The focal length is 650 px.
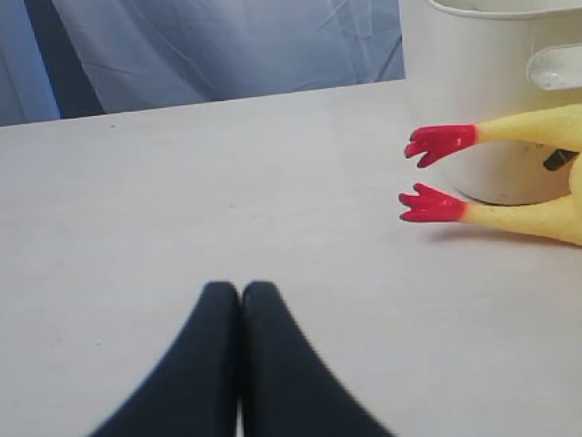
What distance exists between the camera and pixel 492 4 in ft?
2.017

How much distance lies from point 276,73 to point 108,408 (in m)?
0.589

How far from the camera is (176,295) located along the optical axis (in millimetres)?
431

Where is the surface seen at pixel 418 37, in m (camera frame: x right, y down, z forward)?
(0.096, -0.136, 0.493)

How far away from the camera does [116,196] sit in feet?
1.787

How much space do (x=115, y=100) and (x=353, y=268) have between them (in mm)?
657

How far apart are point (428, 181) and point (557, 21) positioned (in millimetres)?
162

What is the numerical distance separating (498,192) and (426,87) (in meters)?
0.095

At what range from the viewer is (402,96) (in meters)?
0.650

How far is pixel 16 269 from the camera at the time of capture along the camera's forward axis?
0.472 m

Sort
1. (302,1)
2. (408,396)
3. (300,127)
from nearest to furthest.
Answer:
(408,396) < (300,127) < (302,1)

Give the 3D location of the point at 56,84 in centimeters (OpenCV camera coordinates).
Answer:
(-36.7, -20.8, 98.9)

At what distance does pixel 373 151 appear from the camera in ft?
1.853

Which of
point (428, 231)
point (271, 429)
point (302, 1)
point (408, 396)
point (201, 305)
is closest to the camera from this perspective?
point (271, 429)

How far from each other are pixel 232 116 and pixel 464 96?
0.273 metres

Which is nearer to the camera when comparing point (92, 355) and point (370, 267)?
point (92, 355)

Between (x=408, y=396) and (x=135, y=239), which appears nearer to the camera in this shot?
(x=408, y=396)

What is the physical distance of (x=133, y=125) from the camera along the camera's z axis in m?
0.657

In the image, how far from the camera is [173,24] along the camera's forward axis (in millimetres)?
860

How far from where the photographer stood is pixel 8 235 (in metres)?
0.510

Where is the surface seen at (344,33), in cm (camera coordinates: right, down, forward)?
(6.7, -23.1, 81.3)

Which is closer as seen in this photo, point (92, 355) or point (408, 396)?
point (408, 396)

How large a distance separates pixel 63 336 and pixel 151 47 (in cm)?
59.2
